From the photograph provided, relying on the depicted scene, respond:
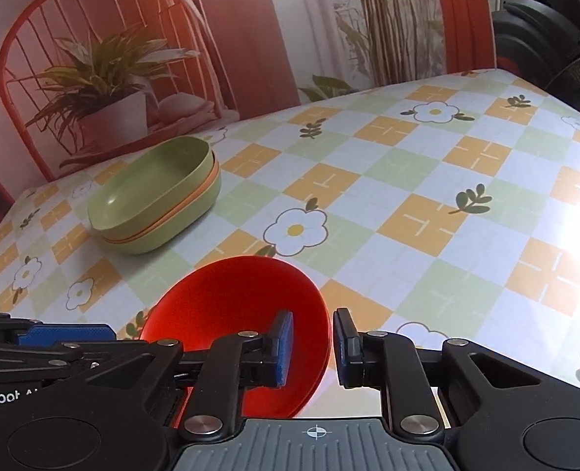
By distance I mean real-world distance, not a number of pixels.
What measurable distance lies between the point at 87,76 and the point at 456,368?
2.210 ft

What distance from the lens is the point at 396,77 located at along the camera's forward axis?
61.0 centimetres

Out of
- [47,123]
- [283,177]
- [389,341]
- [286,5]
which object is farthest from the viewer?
[47,123]

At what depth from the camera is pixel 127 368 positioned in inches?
3.09

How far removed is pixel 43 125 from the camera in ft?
1.847

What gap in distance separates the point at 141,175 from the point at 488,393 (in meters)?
0.437

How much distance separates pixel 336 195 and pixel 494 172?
153 mm

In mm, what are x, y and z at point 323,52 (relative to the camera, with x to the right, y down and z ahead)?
(55, -315, 576)

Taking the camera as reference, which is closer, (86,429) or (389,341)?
(86,429)

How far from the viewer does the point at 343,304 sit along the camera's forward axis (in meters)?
0.254

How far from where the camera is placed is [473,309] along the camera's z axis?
21.9cm

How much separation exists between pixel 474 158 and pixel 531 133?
8.7 cm

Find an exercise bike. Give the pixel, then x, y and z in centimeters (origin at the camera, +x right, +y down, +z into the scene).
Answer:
(565,35), at (48.3, -35.7, 44.0)

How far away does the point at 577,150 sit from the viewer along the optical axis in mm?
289

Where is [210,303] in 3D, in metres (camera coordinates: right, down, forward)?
(-0.045, 0.038, 0.201)

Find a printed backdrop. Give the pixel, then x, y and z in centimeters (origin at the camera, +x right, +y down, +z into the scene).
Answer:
(231,35), at (-10.1, -32.9, 53.9)

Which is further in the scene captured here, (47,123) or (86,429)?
(47,123)

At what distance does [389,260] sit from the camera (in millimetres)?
269

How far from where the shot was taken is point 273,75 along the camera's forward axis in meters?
0.598
